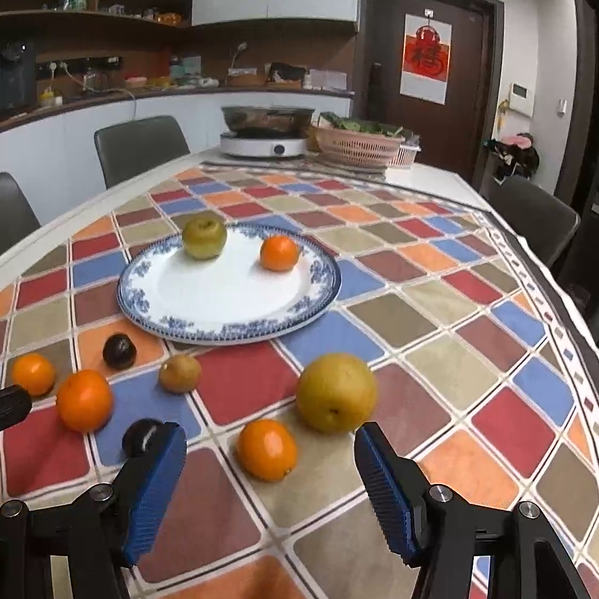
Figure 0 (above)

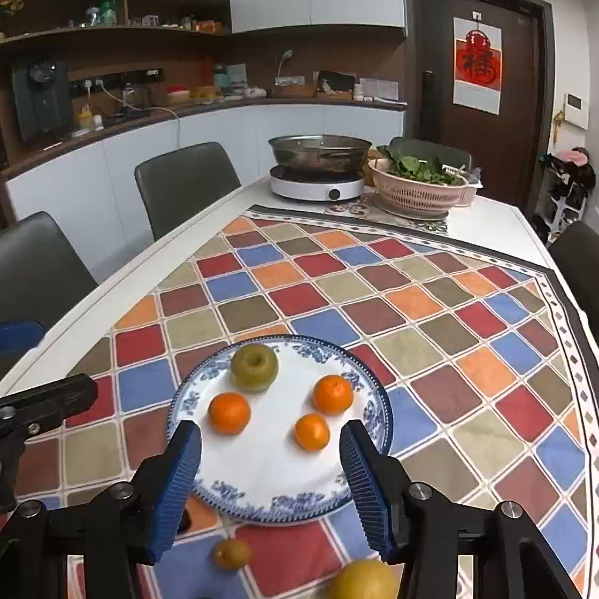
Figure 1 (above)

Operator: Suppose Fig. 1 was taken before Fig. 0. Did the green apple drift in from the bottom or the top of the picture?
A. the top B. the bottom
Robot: B
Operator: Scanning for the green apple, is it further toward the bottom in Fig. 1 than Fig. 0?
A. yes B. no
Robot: A
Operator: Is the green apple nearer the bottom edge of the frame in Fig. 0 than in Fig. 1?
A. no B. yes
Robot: A
